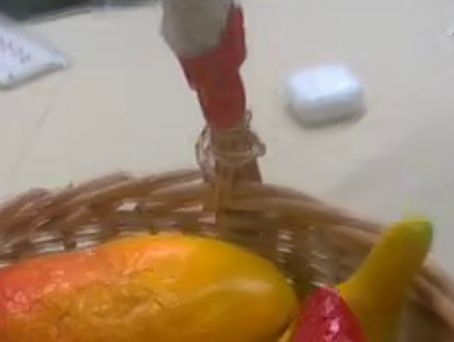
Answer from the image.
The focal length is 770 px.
Question: Does a leftward nudge carry the small white case at [323, 96] away from the centre or toward the centre of the image?
Answer: toward the centre

Question: Suppose a robot drags the small white case at [323, 96] a little to the right. Relative to the image, is that toward the centre or away from the centre?
Answer: away from the centre

